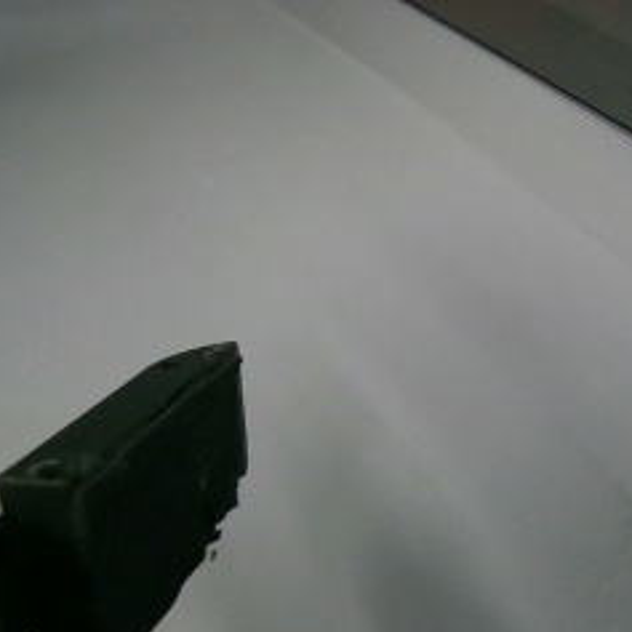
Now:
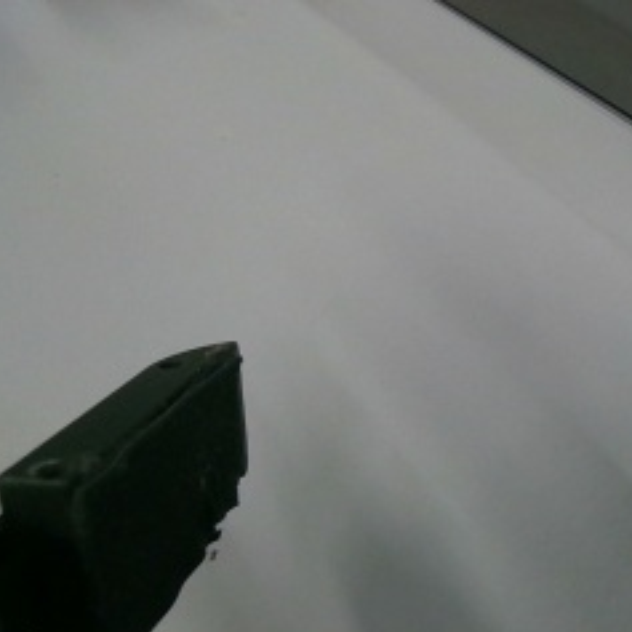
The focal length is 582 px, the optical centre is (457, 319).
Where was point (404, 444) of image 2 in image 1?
[405, 441]
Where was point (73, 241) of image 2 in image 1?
[85, 255]
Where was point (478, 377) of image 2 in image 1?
[477, 376]
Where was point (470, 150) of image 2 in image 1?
[466, 159]
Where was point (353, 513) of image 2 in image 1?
[357, 508]
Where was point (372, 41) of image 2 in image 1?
[370, 57]
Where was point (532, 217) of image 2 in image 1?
[527, 222]
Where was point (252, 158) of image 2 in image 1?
[255, 172]
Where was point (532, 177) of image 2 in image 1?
[526, 183]
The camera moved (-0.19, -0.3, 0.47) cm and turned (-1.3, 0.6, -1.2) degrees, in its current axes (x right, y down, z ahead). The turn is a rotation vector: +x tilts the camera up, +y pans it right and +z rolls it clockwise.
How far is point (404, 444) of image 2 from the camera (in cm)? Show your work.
Match in image 1: (405, 441)
Lens distortion: small
Without the rotation = (405, 441) rotated by (1.3, -0.6, 1.2) degrees = (397, 426)
Parallax in y = 426 - 444 = -18 px
Pixels from centre = 426 - 319 = 107 px
Depth = (focal length · move down - pixels from centre · move ahead) / parallax = (582 · (-0.3) - 107 · 0.47) / (-18) = (-174.6 - 50.29) / (-18) = -224.89 / (-18) = 12.5 cm
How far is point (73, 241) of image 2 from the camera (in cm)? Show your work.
Match in image 1: (85, 255)
Lens distortion: small
Without the rotation = (85, 255) rotated by (1.3, -0.6, 1.2) degrees = (77, 233)
Parallax in y = 233 - 241 = -8 px, too small to triangulate
Depth by eye ≈ 16.2 cm
